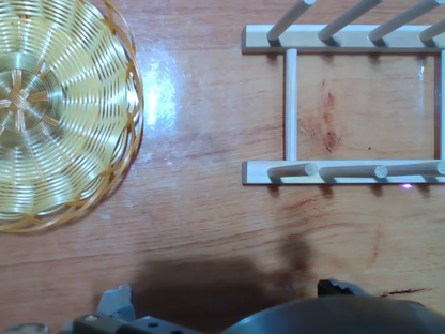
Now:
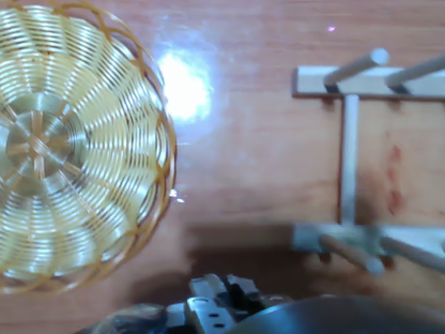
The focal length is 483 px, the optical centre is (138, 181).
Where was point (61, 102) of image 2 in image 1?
[39, 60]
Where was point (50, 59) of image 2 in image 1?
[28, 22]
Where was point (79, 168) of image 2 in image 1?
[57, 120]
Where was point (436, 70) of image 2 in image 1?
[357, 16]
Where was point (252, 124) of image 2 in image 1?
[209, 78]
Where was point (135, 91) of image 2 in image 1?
[106, 48]
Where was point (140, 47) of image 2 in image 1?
[111, 7]
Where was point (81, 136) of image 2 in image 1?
[58, 92]
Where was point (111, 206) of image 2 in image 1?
[87, 152]
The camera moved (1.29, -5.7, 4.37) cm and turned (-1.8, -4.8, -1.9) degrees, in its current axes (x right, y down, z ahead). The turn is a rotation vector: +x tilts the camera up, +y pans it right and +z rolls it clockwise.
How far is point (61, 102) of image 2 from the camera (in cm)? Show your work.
Match in image 1: (39, 60)
Lens distortion: small
Corrected for the turn = (39, 60) rotated by (1.8, 4.8, 1.9) degrees = (84, 43)
Parallax in y = 43 - 102 = -59 px
Pixels from centre = 43 - 181 = -138 px
Depth = (focal length * move down - pixels from centre * move ahead) / parallax = (483 * (-5.7) - (-138) * 4.37) / (-59) = (-2753.1 - (-603.06)) / (-59) = -2150.04 / (-59) = 36.4 cm
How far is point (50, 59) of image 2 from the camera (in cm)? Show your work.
Match in image 1: (28, 22)
Lens distortion: small
Corrected for the turn = (28, 22) rotated by (1.8, 4.8, 1.9) degrees = (74, 5)
Parallax in y = 5 - 59 = -54 px
Pixels from centre = 5 - 181 = -176 px
Depth = (focal length * move down - pixels from centre * move ahead) / parallax = (483 * (-5.7) - (-176) * 4.37) / (-54) = (-2753.1 - (-769.12)) / (-54) = -1983.98 / (-54) = 36.7 cm
